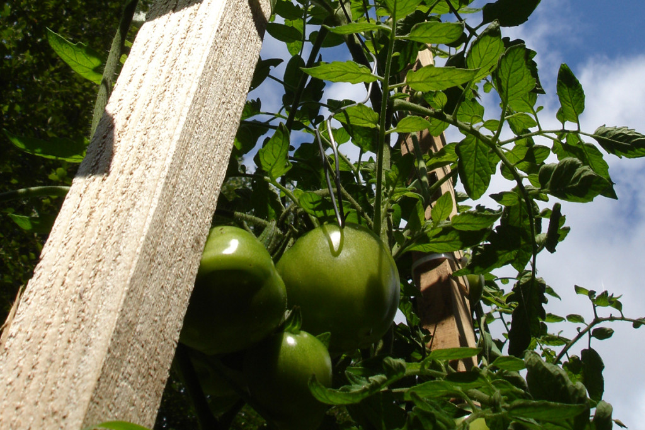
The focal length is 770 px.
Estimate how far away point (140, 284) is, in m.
0.384
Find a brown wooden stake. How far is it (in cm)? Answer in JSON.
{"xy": [437, 271], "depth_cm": 71.6}
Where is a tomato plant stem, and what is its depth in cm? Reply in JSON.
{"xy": [381, 135], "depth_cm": 57.2}
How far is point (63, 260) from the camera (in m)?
0.396
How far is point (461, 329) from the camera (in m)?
0.689
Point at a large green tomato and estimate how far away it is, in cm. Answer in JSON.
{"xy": [342, 285], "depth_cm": 51.4}
